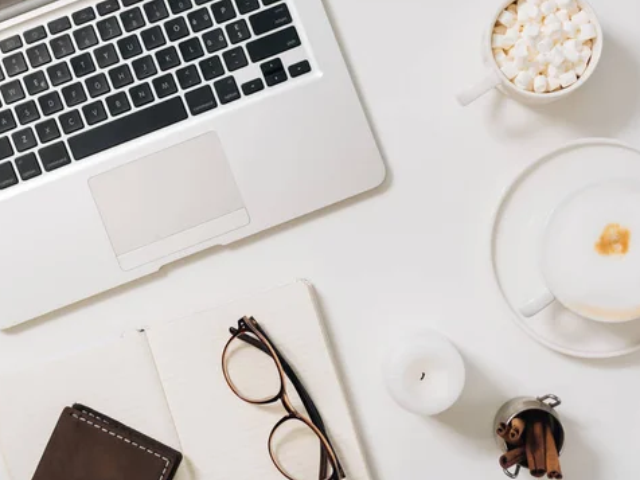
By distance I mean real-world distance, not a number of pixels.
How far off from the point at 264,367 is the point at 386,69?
274mm

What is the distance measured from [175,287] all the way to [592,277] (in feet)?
1.10

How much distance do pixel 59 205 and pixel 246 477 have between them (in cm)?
28

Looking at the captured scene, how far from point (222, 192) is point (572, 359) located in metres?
0.33

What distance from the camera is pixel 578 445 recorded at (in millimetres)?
631

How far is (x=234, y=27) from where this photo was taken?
59cm

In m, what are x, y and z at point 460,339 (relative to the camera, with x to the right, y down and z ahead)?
(0.12, 0.09, 0.63)

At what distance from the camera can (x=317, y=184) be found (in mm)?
600

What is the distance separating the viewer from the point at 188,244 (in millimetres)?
608

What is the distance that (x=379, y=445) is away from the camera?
24.9 inches

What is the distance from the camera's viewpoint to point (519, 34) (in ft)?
1.88

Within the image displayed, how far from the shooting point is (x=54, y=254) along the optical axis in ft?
1.98

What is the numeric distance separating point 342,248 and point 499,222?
0.44ft

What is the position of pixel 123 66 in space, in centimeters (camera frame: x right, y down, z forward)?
(-16, -14, 59)

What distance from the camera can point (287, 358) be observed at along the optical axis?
62 centimetres

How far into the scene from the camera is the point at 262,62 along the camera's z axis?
591mm

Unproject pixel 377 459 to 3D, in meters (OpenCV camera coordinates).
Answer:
(0.05, 0.19, 0.63)

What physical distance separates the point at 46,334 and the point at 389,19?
0.40 metres
